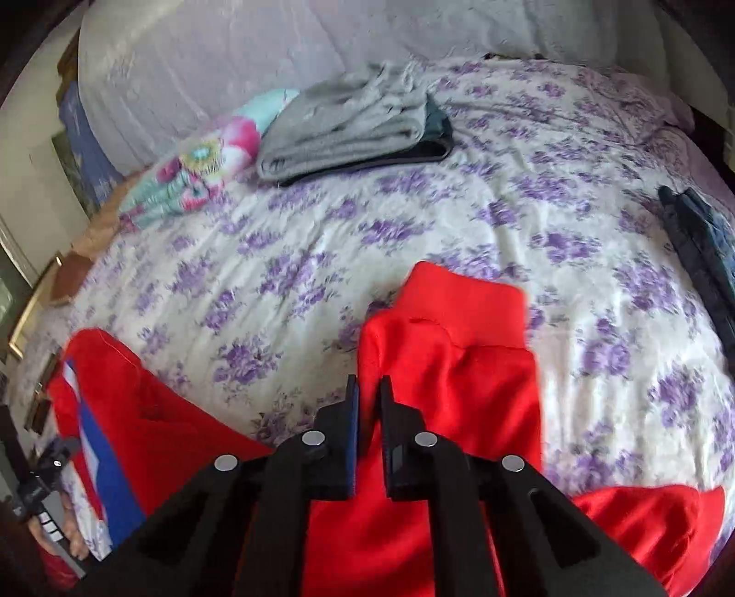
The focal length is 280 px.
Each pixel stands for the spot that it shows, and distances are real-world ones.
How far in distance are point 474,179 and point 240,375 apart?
0.30m

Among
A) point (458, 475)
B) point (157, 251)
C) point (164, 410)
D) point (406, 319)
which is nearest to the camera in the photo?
point (458, 475)

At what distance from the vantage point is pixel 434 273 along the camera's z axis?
18.0 centimetres

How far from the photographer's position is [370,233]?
24.8 centimetres

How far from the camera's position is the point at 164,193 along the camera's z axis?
1.385ft

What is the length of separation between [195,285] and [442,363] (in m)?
0.28

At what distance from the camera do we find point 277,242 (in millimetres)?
288

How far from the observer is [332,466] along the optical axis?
0.231 feet

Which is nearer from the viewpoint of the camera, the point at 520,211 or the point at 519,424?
the point at 519,424

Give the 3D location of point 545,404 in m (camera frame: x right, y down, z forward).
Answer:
(0.099, 0.051, 0.131)

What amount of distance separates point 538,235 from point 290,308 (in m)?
0.22

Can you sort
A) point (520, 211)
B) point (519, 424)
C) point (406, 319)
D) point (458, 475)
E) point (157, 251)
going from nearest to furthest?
point (458, 475) < point (519, 424) < point (406, 319) < point (520, 211) < point (157, 251)

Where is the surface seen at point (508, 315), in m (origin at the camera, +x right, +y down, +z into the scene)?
(0.083, 0.001, 0.154)

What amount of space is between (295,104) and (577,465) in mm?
550

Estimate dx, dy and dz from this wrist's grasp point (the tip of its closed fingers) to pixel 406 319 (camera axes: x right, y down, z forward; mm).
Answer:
(18, -33, 16)

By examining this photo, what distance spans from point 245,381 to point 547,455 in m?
0.20

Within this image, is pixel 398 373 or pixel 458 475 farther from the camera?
pixel 398 373

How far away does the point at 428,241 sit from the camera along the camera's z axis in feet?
0.73

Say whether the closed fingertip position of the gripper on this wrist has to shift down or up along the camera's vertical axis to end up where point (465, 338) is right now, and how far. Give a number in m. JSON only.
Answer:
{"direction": "up", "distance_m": 0.023}

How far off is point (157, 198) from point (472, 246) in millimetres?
602

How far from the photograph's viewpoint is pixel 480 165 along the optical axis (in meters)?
0.30

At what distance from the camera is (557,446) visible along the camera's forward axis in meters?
0.12

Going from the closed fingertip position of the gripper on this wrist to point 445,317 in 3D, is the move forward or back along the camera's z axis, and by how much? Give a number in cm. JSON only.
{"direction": "forward", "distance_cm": 3.0}

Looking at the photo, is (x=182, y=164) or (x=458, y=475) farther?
(x=182, y=164)

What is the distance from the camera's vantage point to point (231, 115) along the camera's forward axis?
0.45 metres

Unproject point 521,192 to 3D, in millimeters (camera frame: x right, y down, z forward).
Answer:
(160, -128, 248)

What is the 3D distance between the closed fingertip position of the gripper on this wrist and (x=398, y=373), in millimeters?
16
